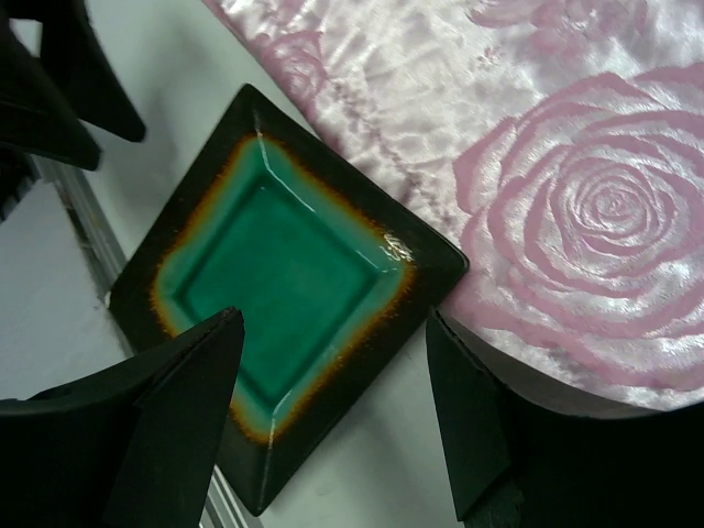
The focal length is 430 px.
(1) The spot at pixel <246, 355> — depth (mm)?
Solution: 297 millimeters.
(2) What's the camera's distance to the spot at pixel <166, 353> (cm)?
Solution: 10.0 centimeters.
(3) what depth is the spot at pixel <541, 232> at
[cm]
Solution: 22.9 centimeters.
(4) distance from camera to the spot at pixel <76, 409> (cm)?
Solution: 6.2 centimeters.
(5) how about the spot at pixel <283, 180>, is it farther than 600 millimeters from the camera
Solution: No.
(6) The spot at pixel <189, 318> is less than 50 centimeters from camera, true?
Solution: Yes.
